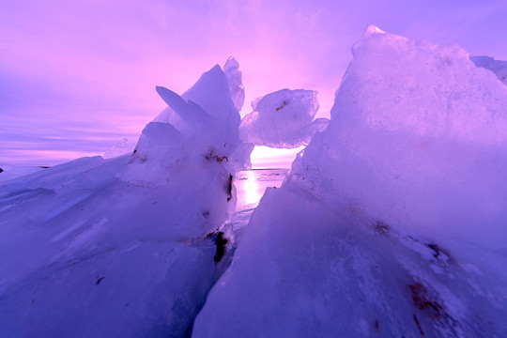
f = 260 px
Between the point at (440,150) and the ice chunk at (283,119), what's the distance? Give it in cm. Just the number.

65.1

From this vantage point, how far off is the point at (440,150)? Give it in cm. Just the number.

85.0

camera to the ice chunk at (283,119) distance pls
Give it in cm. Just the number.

125.5

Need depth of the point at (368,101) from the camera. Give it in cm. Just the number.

91.1

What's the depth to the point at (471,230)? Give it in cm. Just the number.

83.4

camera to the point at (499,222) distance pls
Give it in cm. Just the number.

82.2

